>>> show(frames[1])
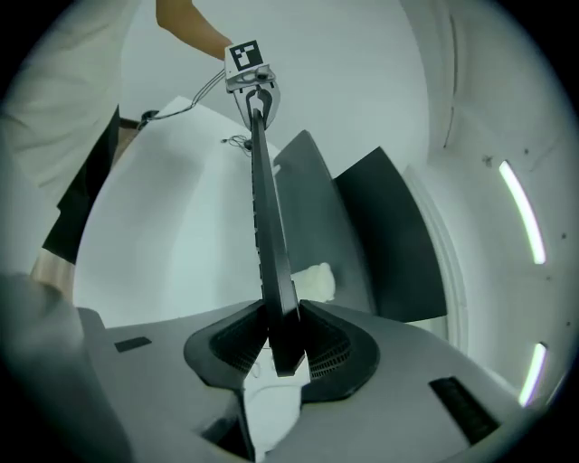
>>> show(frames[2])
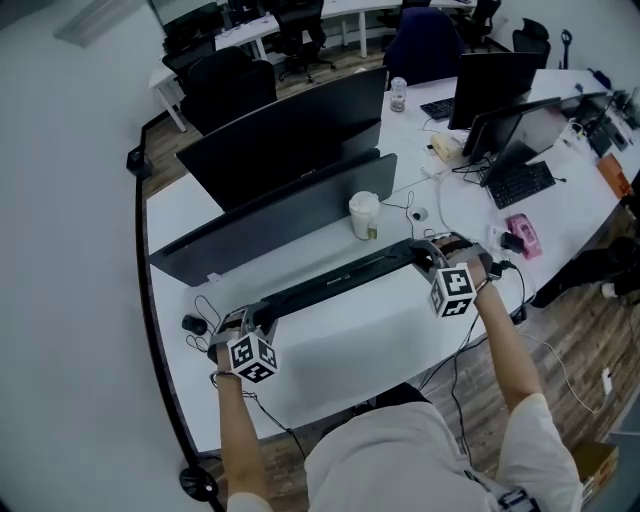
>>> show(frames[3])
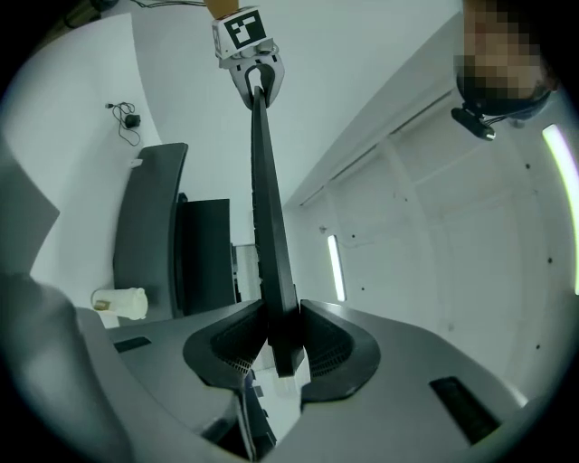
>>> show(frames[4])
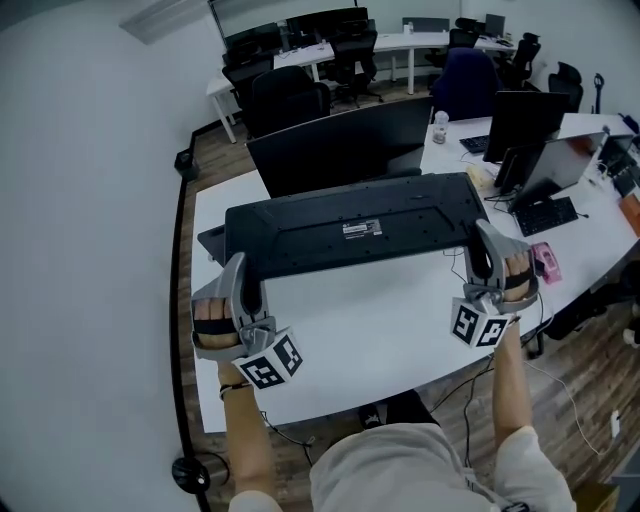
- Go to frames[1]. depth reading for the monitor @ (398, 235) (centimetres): 37
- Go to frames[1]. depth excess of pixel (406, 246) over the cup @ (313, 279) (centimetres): 6
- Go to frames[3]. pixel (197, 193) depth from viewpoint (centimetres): 217
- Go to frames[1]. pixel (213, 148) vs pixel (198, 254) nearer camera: pixel (198, 254)
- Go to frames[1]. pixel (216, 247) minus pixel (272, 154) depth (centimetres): -43
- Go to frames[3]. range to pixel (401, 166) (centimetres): 177
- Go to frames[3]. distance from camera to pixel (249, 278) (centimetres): 357
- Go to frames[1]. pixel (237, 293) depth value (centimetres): 33
